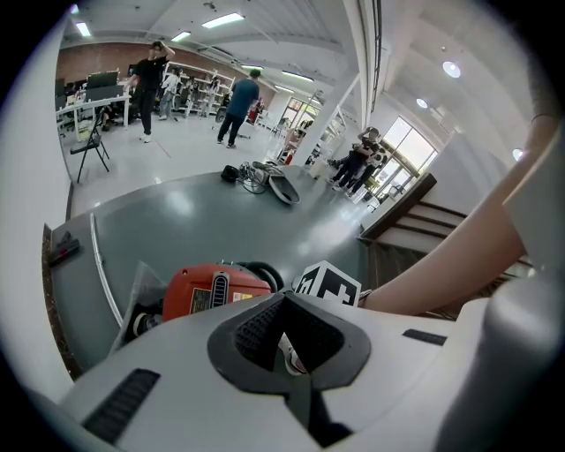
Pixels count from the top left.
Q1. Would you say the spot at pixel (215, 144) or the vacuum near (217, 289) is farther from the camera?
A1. spot at pixel (215, 144)

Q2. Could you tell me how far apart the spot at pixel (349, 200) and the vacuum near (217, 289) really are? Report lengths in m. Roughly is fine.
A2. 3.4

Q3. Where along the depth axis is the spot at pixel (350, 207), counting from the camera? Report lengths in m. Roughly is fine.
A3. 2.8

